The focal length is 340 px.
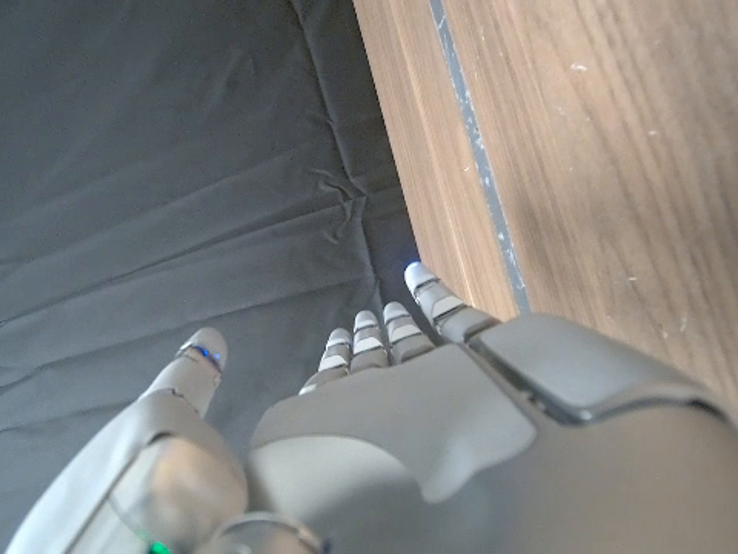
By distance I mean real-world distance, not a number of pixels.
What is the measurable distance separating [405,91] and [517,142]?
0.22 metres

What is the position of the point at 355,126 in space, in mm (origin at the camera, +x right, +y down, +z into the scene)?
(-24, -209, 529)

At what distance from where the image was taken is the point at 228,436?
457 millimetres

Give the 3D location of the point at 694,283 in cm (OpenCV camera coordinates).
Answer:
(10.5, 0.2, 13.3)

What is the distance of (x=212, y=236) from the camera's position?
501mm

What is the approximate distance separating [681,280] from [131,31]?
78.7cm

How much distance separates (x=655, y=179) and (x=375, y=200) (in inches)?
15.50

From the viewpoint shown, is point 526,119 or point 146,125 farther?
point 146,125

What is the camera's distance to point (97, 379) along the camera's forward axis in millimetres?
464

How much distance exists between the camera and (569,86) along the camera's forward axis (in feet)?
0.54

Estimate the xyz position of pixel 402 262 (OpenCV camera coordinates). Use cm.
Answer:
(4.2, -1.9, 50.2)

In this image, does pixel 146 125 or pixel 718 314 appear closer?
pixel 718 314

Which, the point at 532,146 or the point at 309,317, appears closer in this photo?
the point at 532,146

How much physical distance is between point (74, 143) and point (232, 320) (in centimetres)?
41.4

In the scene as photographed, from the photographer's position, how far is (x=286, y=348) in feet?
1.57

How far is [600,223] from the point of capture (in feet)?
0.55

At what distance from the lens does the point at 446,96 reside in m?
0.29

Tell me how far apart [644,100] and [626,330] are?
0.277 ft

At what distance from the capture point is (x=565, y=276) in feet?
0.65

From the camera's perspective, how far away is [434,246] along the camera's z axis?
430 mm

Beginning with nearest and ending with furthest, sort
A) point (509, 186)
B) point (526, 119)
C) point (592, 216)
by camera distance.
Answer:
point (592, 216)
point (526, 119)
point (509, 186)

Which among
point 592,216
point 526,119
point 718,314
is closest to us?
point 718,314

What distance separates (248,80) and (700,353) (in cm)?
60.1
